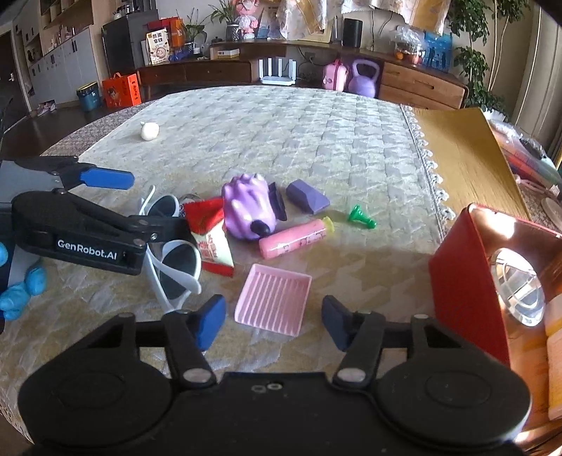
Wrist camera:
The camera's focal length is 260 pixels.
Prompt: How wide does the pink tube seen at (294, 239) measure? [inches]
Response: Around 0.6 in across.

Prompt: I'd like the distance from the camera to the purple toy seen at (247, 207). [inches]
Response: About 7.1 in.

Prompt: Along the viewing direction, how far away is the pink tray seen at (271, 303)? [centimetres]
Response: Somewhere near 16.9 cm.

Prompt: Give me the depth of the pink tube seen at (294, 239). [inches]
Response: Estimated at 7.7 in.

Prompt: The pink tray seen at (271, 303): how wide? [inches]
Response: Maybe 1.7 in.

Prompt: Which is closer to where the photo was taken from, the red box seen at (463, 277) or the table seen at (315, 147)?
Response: The red box.

